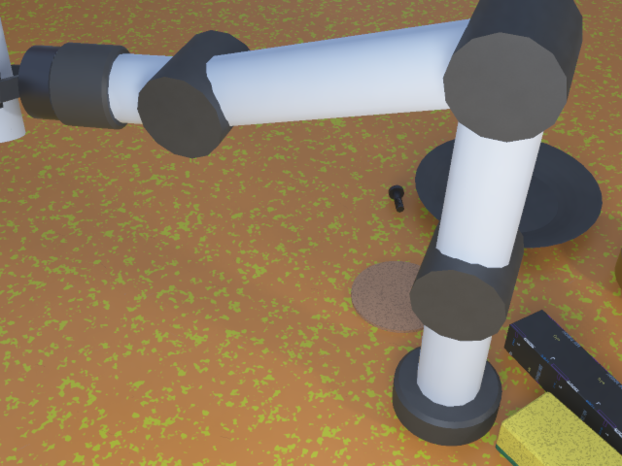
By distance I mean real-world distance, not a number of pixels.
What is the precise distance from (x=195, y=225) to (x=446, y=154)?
0.333 meters

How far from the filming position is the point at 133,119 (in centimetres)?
67.9

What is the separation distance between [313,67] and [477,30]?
0.134 m

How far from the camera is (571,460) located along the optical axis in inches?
26.71

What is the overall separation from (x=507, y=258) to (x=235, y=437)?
30.1 centimetres

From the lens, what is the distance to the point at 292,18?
1358 millimetres

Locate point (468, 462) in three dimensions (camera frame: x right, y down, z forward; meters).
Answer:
(0.140, 0.204, 0.722)

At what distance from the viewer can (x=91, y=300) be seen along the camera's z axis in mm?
869

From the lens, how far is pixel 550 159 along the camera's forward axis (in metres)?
1.036

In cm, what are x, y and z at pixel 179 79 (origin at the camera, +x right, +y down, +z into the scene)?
(-10.1, -11.9, 62.4)

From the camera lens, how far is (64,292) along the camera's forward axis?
0.877 m

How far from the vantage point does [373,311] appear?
853 mm

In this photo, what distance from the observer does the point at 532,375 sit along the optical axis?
791 millimetres

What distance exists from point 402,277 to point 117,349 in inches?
12.33

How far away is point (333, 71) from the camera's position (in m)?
0.569

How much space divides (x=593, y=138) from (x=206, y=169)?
0.522 meters

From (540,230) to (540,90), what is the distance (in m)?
0.486

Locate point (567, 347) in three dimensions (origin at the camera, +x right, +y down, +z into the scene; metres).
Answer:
(0.245, 0.109, 0.775)
